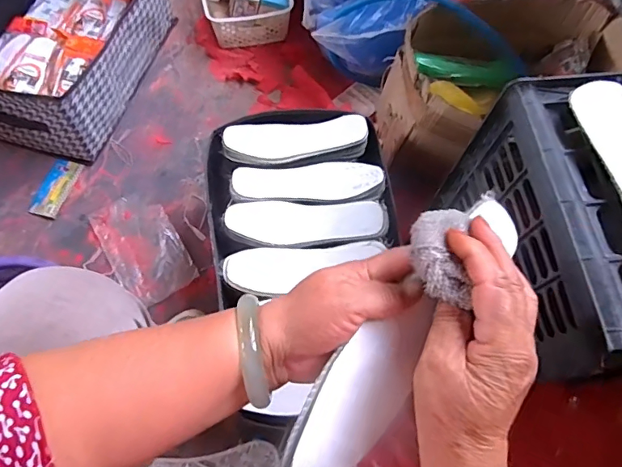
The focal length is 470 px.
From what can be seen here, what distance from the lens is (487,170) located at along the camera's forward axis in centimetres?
55.1

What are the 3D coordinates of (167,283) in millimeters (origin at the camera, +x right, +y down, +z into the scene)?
(-256, 90, 839)

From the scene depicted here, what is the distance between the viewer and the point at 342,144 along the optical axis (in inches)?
30.24

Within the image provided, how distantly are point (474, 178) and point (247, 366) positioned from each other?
0.391m

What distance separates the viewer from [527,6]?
862mm

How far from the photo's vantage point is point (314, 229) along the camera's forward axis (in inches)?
27.41

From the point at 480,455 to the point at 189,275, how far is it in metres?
0.670

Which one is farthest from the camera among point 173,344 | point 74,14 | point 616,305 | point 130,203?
point 74,14

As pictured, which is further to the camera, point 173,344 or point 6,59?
point 6,59

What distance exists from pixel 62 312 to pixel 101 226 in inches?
22.45

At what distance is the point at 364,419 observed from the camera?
1.064ft

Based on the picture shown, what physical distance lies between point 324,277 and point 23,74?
905 mm

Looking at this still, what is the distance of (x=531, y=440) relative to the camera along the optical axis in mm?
766

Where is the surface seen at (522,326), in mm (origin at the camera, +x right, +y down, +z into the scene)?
(120, 53, 268)

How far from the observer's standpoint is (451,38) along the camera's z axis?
810 mm

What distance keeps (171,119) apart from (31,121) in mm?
259

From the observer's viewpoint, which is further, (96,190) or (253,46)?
(253,46)

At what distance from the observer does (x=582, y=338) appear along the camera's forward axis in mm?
397

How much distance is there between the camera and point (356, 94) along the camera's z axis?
3.384 feet

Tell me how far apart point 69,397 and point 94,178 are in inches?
28.82

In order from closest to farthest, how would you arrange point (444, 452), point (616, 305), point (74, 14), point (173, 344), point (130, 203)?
point (444, 452), point (173, 344), point (616, 305), point (130, 203), point (74, 14)

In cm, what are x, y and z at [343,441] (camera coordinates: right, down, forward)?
(2.1, 13.8, 31.4)

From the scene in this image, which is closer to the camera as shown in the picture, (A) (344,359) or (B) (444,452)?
(B) (444,452)
